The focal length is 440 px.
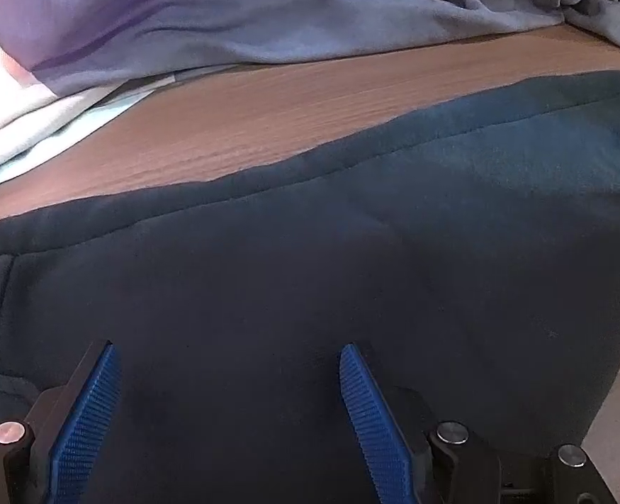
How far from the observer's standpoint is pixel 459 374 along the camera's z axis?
141 millimetres

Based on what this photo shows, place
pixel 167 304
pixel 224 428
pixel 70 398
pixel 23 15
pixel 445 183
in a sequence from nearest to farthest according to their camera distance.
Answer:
pixel 70 398, pixel 224 428, pixel 167 304, pixel 445 183, pixel 23 15

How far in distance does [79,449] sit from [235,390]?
6.5cm

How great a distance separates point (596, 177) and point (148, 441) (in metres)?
0.234

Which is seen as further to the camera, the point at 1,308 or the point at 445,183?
the point at 445,183

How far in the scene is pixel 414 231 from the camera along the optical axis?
0.175 metres

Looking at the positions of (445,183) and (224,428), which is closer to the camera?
(224,428)

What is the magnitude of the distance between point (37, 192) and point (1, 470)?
26.7cm

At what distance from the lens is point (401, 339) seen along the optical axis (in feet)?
0.489

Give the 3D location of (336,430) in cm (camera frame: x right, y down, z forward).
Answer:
(1.0, 5.5, 12.8)

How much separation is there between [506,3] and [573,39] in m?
0.077

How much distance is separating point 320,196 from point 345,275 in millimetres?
43

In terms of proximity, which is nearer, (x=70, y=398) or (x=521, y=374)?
(x=70, y=398)

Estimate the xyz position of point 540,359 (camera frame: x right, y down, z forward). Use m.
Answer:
(0.087, 0.039, 0.142)

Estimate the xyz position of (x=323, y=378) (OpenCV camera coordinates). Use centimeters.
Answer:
(0.5, 4.1, 13.9)

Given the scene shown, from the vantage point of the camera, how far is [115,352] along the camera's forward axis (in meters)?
0.109

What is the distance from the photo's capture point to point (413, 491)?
68 mm

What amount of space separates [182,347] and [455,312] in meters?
0.099

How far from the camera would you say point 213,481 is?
117 mm

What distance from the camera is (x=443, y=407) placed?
0.439ft

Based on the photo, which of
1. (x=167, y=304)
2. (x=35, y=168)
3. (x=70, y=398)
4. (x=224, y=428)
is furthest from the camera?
(x=35, y=168)

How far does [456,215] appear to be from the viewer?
0.179 metres

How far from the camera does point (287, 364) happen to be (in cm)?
14.1
